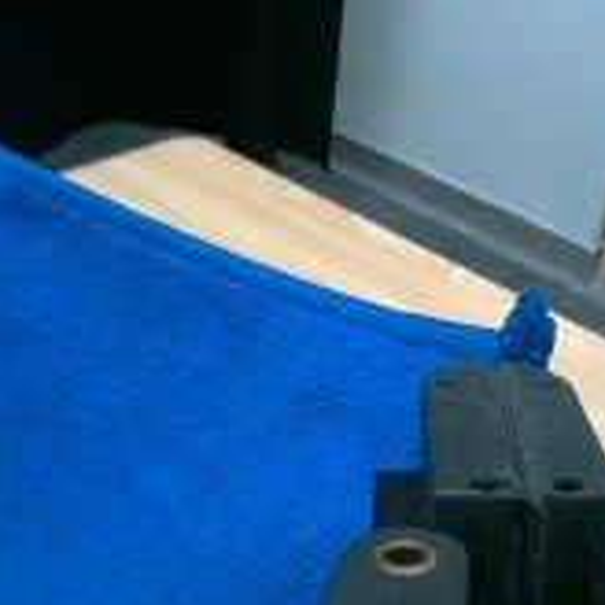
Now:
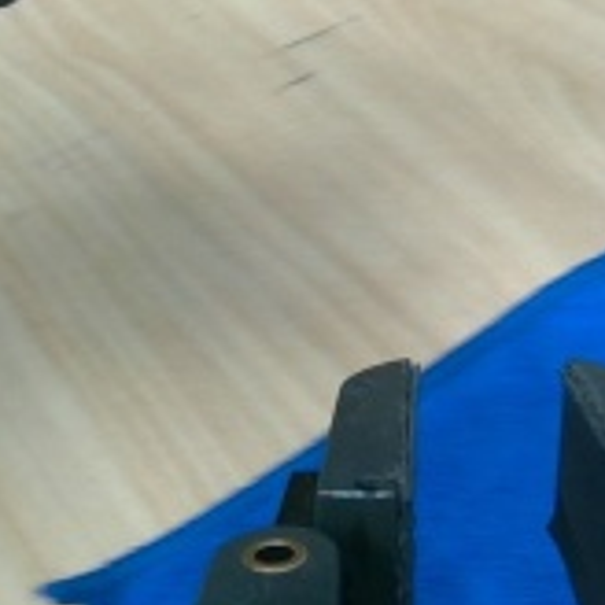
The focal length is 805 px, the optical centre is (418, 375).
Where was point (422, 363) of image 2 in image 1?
hidden
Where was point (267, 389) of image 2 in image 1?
out of view
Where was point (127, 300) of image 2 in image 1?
out of view
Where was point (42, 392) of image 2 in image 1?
out of view
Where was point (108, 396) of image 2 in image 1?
out of view
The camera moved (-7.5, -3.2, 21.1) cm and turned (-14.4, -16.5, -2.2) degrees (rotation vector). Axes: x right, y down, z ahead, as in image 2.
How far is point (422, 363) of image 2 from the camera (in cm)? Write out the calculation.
In image 1: hidden, so can't triangulate
Depth ≈ 19.8 cm
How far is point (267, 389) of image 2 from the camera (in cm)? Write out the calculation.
In image 1: out of view, so can't triangulate
Depth ≈ 19.7 cm
